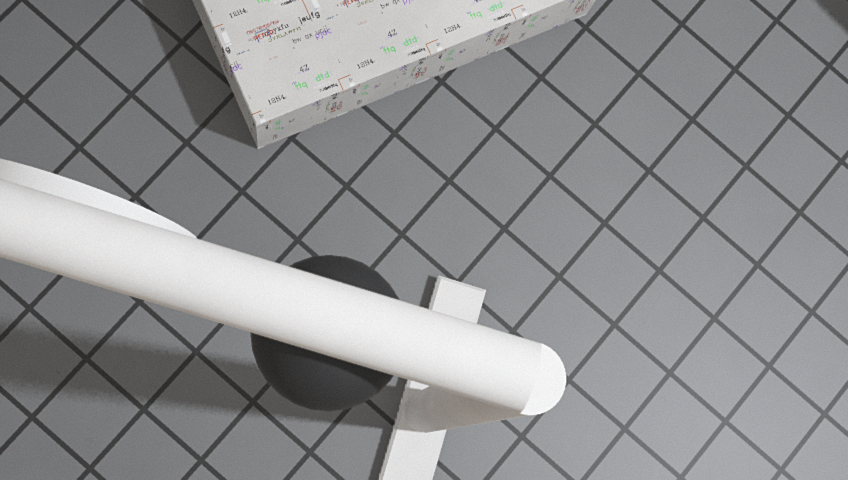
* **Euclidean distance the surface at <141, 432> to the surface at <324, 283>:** 361mm
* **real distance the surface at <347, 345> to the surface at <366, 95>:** 370mm
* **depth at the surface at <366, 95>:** 772mm
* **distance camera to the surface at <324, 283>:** 426mm
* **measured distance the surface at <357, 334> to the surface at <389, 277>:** 358mm
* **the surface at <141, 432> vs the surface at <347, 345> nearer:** the surface at <347, 345>
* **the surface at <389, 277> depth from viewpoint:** 779mm
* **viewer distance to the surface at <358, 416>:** 763mm
